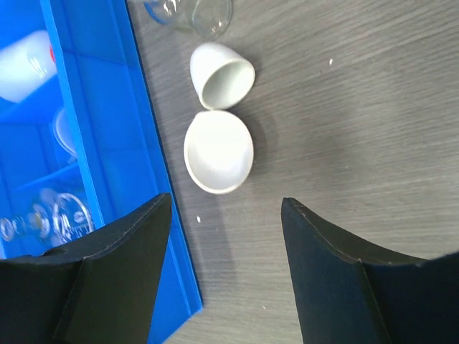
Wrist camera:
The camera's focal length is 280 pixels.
Out of the blue tray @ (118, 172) and the small white round dish @ (219, 145), which is closer to the end effector?
=> small white round dish
